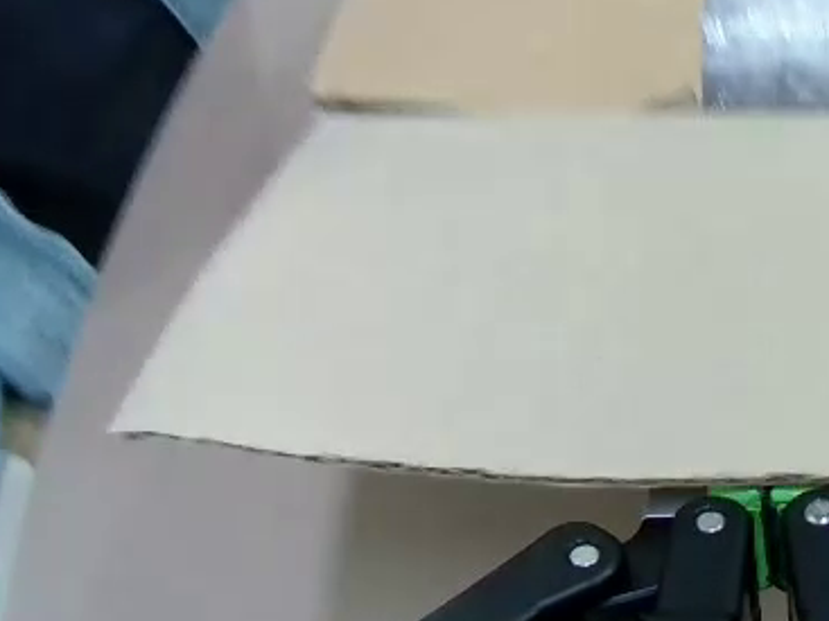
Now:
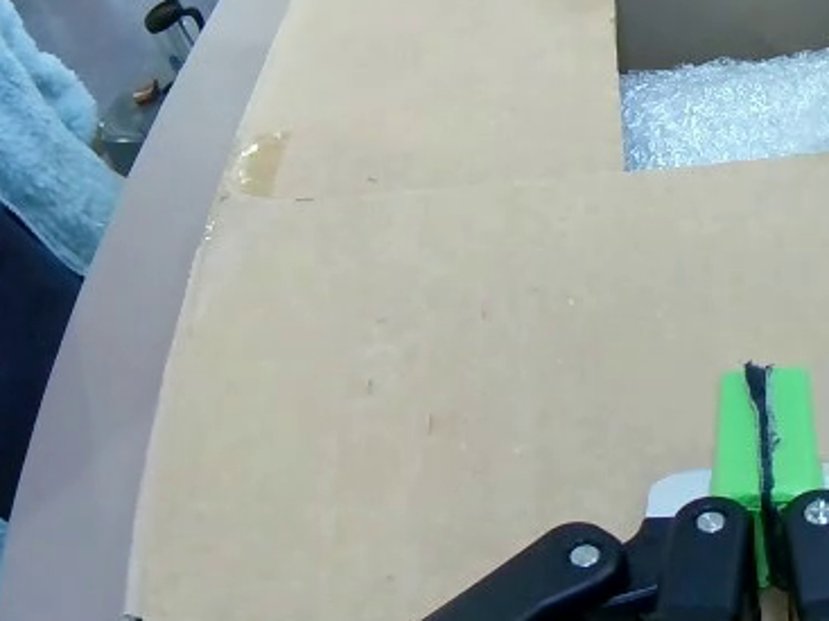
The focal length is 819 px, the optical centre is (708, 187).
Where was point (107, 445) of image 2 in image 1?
[243, 103]
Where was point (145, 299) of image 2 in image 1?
[290, 1]
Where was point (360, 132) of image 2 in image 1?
out of view
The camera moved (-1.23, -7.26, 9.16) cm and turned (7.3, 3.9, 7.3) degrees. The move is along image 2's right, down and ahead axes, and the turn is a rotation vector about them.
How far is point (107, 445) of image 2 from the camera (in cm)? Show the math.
Same point in image 1: (243, 103)
Lens distortion: too large to triangulate
Estimated depth: about 26.5 cm
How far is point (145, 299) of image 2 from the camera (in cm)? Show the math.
Same point in image 1: (290, 1)
Lens distortion: too large to triangulate
Estimated depth: about 31.5 cm
